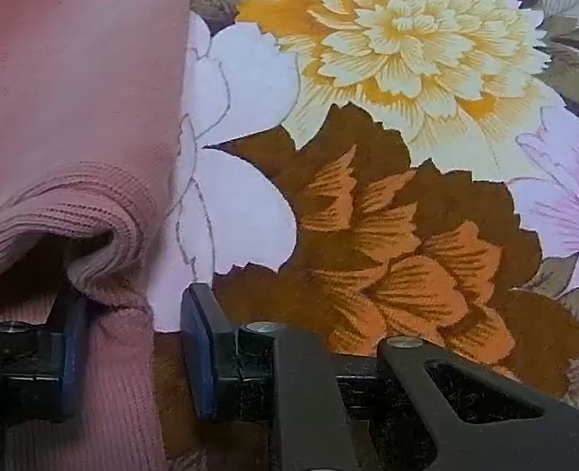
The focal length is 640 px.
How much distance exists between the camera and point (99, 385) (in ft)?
0.451

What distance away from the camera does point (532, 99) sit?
0.691 feet

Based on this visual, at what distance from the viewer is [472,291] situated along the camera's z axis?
17.0 cm

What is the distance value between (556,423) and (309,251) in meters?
0.109

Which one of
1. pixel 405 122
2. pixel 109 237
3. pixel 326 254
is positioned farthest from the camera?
pixel 405 122

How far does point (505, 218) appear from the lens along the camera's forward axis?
7.23 inches

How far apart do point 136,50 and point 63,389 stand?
0.380 ft

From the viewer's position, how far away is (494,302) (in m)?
0.168

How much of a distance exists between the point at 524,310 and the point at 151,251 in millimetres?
104

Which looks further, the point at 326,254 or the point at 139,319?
the point at 326,254

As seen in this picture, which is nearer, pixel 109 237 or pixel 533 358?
pixel 109 237

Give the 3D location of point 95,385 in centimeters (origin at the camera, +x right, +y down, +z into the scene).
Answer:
(-4.2, 3.4, 13.7)

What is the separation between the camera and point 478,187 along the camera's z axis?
0.190 metres

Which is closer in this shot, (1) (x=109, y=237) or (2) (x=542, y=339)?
(1) (x=109, y=237)

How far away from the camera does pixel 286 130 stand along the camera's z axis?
0.660 ft

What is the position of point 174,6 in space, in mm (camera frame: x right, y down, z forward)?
(-37, -75, 200)

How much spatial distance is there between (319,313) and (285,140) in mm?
60

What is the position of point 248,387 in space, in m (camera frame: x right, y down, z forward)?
(-0.006, 0.024, 0.099)

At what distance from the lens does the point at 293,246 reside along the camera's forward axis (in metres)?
0.177

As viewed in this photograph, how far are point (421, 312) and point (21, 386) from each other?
0.108 meters

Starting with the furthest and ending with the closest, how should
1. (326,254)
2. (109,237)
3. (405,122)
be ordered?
(405,122), (326,254), (109,237)

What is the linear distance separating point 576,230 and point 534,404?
11.7cm

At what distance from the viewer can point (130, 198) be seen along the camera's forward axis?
13.1 centimetres
